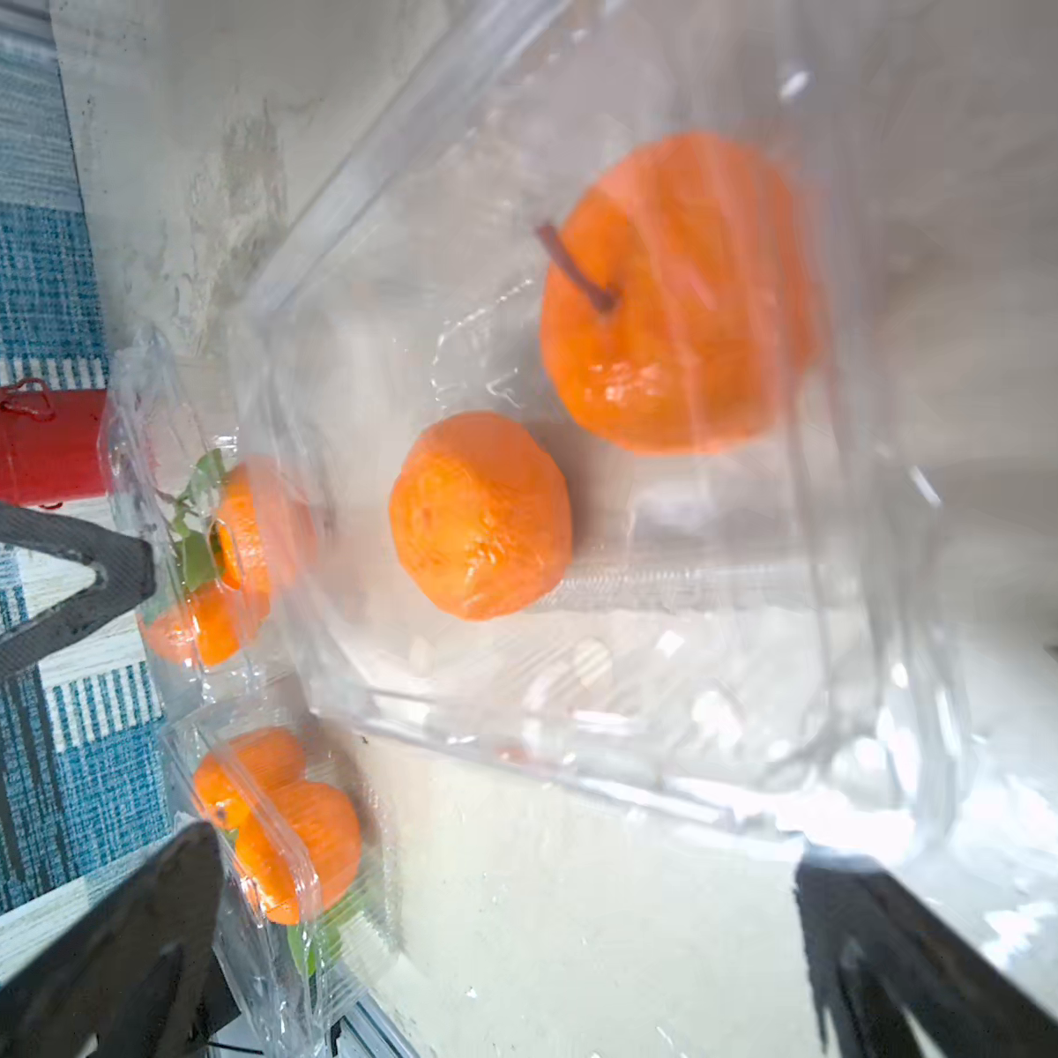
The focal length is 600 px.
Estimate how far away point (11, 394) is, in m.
0.481
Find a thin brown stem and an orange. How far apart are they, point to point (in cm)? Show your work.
Thin brown stem: pixel (594, 292), depth ≈ 13.2 cm
Orange: pixel (482, 526), depth ≈ 16.3 cm
Offset in the image plane ≈ 5.6 cm
Depth offset = 16.3 - 13.2 = 3.1 cm
Straight-line distance = √(offset in the image plane² + depth offset²) = √(5.6² + 3.1²) = 6.4 cm
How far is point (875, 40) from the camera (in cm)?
11.3
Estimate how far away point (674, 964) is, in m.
0.189
